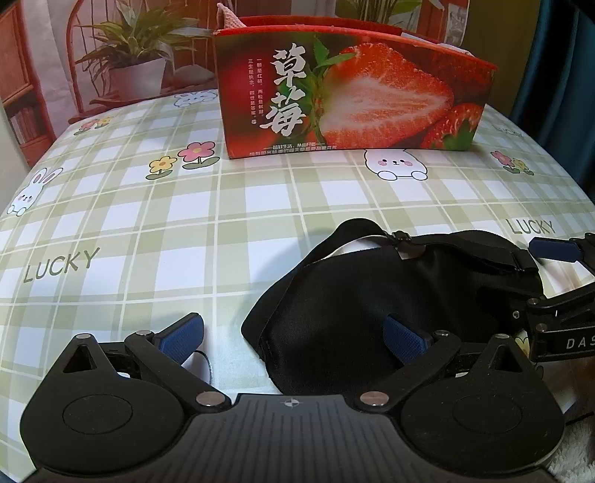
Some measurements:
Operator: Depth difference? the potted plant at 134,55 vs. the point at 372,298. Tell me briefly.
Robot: About 23.1 centimeters further away.
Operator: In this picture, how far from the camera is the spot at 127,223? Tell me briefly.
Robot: Roughly 19.8 centimeters.
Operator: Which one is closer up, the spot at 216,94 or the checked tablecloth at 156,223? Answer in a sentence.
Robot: That would be the checked tablecloth at 156,223.
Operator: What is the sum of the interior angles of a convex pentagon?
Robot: The interior angles of a convex pentagon sum to 540 degrees.
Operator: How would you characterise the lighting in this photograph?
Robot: Soft and fairly even
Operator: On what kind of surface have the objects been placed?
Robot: They rest on a table covered with a green and white checked cloth decorated with rabbits and flowers.
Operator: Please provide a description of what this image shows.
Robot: A robotic gripper with blue pads is positioned before a black fabric item with a strap, with a red box bearing pictures of strawberries behind it and part of another gripper at the right.
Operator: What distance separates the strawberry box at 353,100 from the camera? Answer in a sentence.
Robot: I'd say 22.1 centimeters.
